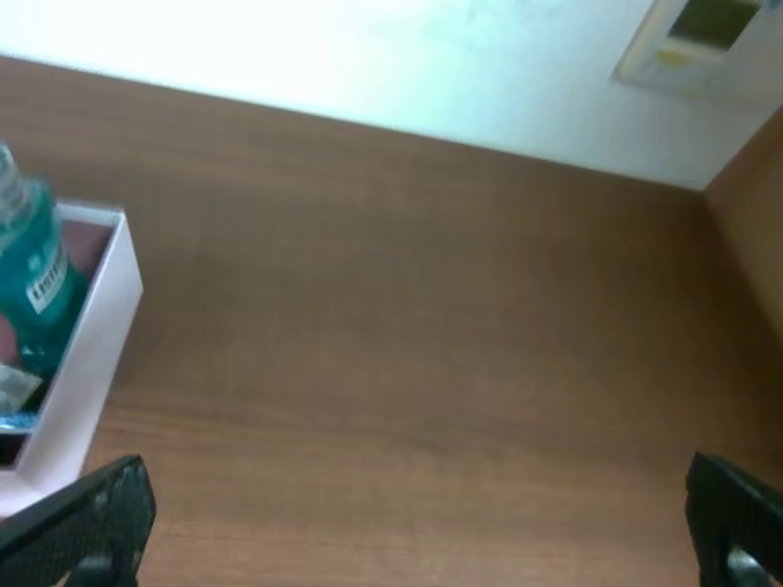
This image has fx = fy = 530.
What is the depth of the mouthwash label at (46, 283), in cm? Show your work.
Real size ≈ 3.6 cm
Edges: (33, 303), (65, 257)
Size in the image = sqrt((65 - 33)^2 + (303 - 257)^2) = 56 px
Distance = focal length * real size / size in the image = 530 * 3.6 / 56 = 34.1 cm
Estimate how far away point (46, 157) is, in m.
0.51
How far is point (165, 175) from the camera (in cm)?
53.6
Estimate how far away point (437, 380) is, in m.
0.47
